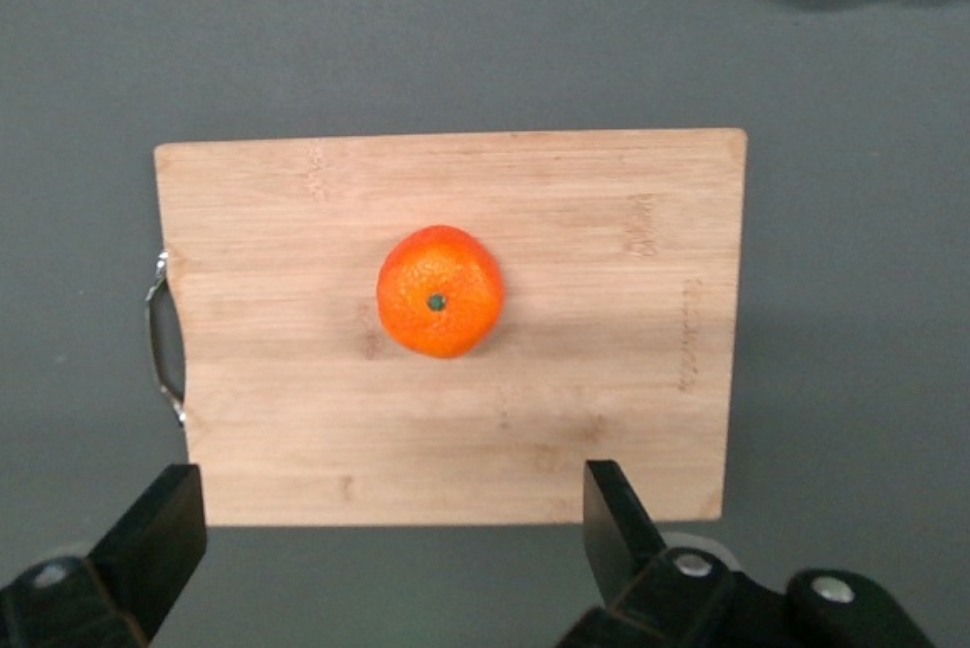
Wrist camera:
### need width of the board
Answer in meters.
0.325

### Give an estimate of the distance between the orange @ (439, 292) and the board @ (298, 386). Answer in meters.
0.124

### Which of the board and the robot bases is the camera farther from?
board

